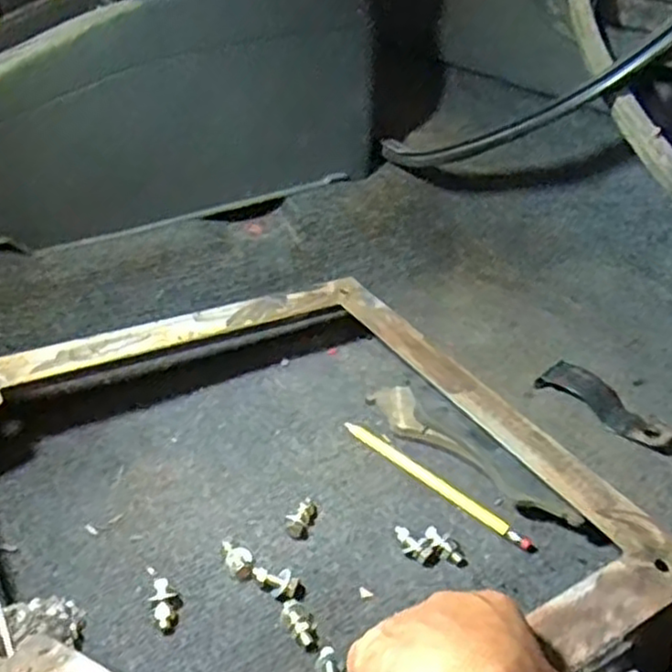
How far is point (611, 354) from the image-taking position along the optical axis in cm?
68.6

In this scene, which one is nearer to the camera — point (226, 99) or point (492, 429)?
point (492, 429)

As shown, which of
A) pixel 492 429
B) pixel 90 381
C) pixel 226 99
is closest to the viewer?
pixel 492 429

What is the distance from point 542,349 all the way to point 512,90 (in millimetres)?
313

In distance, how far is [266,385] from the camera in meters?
0.642

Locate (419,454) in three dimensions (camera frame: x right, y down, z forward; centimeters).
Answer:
(6.7, 9.5, 56.8)

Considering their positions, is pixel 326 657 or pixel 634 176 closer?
pixel 326 657

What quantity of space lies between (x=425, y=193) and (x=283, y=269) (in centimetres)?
20.9

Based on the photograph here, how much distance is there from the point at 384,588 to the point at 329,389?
20.7 centimetres

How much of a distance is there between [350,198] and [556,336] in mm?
255

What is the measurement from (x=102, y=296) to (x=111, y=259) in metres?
0.035

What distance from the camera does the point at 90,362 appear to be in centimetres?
54.6

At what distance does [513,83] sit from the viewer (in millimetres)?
794

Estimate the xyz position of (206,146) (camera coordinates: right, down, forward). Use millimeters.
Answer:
(-128, -186, 699)

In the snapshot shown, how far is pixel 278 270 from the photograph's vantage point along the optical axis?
0.714 meters

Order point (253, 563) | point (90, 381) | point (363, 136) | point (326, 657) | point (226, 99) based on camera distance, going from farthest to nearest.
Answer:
point (363, 136) → point (226, 99) → point (90, 381) → point (253, 563) → point (326, 657)

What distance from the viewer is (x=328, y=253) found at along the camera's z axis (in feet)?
2.434

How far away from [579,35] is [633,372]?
1.021 ft

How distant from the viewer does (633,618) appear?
15.48 inches

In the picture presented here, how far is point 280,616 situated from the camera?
449 millimetres

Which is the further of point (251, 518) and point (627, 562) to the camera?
point (251, 518)

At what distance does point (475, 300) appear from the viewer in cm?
77.6

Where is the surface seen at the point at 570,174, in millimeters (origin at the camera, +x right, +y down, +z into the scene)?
(252, -173, 756)
